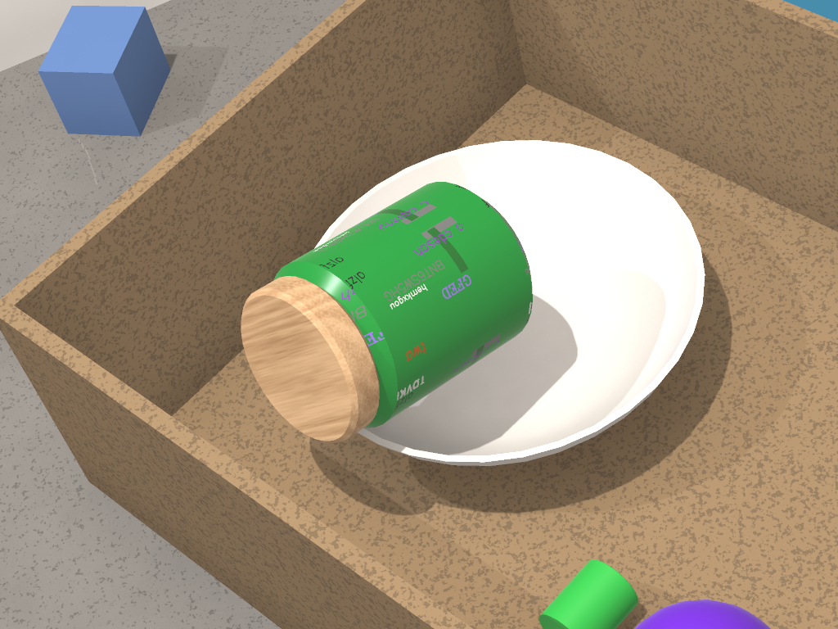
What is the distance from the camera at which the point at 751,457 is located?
0.749 m

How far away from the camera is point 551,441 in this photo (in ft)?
2.476

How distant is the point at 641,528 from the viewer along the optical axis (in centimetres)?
73.8

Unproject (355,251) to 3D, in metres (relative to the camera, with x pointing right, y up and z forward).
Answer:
(-0.025, 0.025, 0.713)

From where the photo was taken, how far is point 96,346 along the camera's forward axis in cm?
76.7

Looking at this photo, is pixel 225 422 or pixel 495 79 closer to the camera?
pixel 225 422

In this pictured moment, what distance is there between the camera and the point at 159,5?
1.018 meters

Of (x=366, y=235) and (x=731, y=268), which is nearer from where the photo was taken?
(x=366, y=235)

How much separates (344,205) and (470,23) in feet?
0.341

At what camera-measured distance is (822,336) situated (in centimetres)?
78.1

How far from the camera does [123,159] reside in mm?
943

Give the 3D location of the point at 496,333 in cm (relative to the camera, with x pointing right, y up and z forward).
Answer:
(3.1, -0.8, 73.9)

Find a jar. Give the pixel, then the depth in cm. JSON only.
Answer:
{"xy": [387, 311], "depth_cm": 69.8}

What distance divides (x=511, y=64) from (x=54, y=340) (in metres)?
0.299

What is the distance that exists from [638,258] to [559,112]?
0.403 ft

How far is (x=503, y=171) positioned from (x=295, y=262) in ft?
0.497

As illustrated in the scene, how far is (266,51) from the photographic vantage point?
0.975m
